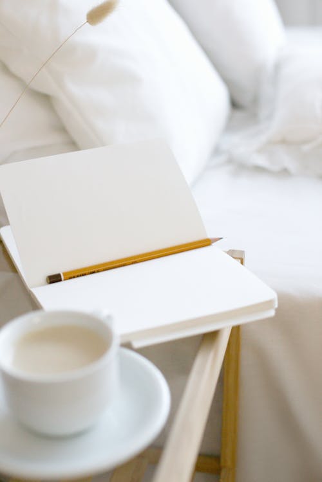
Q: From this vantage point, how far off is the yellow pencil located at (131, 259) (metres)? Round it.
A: 0.90 meters
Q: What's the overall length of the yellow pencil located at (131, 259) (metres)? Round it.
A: 0.17 meters
